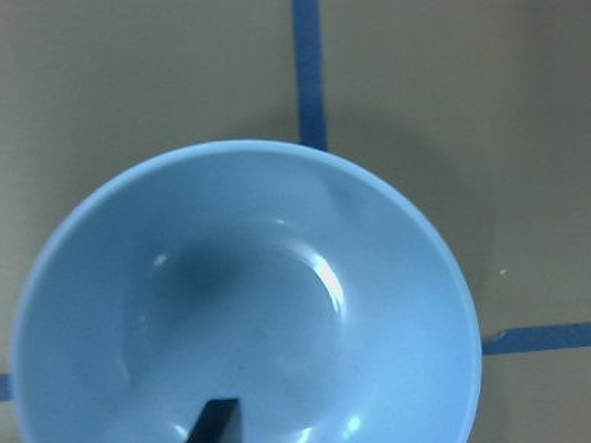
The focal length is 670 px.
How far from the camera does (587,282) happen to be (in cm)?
25.7

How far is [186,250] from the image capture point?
0.244 metres

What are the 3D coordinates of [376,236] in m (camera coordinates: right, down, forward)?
(0.028, 0.005, 0.228)

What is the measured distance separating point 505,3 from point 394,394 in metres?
0.150

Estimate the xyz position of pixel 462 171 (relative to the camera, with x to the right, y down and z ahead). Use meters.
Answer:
(0.064, -0.019, 0.250)

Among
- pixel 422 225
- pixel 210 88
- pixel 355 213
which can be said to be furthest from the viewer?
pixel 210 88

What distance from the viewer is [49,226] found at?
0.827 ft

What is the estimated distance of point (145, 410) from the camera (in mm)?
239

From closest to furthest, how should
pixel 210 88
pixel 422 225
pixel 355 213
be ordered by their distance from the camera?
1. pixel 422 225
2. pixel 355 213
3. pixel 210 88

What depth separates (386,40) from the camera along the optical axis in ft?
0.796

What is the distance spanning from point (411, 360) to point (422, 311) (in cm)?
1.9

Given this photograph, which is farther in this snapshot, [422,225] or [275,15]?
[275,15]

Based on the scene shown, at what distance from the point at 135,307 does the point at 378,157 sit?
0.103 m

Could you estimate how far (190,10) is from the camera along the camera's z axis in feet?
0.790

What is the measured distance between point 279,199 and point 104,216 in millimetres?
57

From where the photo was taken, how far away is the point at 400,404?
0.234 metres

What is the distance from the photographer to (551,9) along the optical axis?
0.242 m

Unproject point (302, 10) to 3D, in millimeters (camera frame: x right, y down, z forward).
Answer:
(3, -76, 241)

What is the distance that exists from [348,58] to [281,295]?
0.091 metres

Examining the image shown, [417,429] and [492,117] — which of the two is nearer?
[417,429]

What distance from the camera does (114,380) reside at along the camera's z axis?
233 mm

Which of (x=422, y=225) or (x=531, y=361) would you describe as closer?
(x=422, y=225)

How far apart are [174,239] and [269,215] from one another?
0.113 feet
